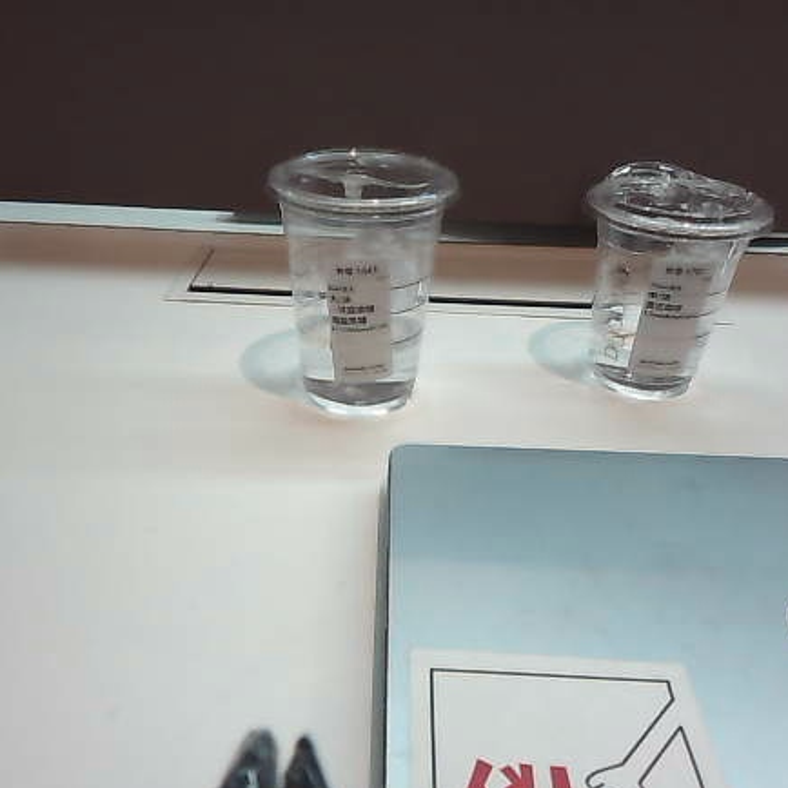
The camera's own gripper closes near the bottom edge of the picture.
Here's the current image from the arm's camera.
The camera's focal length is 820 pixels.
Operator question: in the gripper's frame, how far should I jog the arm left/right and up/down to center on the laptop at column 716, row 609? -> 0.135 metres to the right, then 0.119 metres down
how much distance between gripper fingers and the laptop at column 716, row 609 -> 0.247 metres
